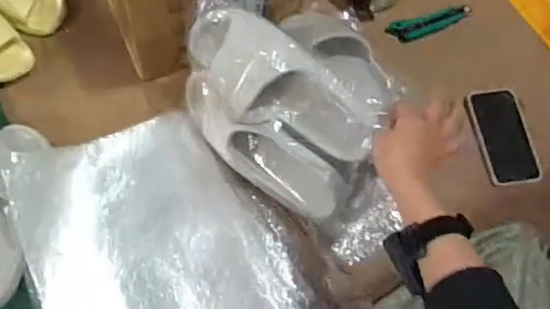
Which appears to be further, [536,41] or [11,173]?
[536,41]

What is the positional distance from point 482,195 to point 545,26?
34.5 centimetres

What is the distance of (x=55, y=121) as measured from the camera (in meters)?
0.799

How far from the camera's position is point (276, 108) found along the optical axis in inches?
25.27

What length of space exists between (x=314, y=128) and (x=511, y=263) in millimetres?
323

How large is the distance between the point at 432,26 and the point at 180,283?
0.606 m

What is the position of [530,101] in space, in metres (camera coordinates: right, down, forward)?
(0.392, -0.081, 0.833)

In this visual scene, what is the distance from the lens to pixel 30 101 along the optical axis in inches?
31.26

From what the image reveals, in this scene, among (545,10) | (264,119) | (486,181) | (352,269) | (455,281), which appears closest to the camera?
(455,281)

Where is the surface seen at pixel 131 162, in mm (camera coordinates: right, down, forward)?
(-219, 12, 752)

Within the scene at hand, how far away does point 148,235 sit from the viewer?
71.2cm

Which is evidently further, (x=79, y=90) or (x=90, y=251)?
(x=79, y=90)

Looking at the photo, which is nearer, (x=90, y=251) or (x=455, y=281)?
(x=455, y=281)

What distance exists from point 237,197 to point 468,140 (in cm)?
38.2

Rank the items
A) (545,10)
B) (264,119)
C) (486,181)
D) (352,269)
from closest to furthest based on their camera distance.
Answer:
(264,119) → (352,269) → (486,181) → (545,10)

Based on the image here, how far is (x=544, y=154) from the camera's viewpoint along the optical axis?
828 millimetres

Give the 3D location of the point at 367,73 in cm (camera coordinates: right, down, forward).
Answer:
(13.3, -11.8, 76.3)

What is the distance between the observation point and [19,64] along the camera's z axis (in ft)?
2.592

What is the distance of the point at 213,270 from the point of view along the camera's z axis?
0.701 m

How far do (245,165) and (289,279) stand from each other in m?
0.175

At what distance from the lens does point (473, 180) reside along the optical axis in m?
0.843

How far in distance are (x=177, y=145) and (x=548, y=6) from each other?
0.691 meters

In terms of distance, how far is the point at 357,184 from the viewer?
2.543ft
